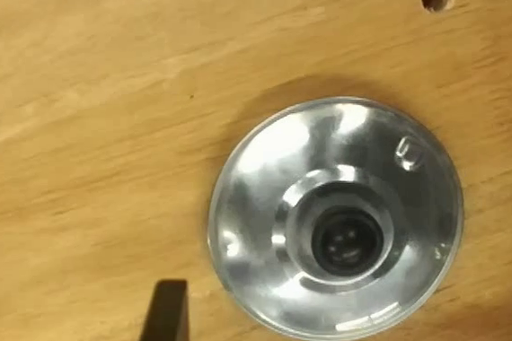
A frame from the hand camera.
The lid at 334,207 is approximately 9.3 centimetres in width.
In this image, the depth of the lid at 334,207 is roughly 22.8 centimetres.
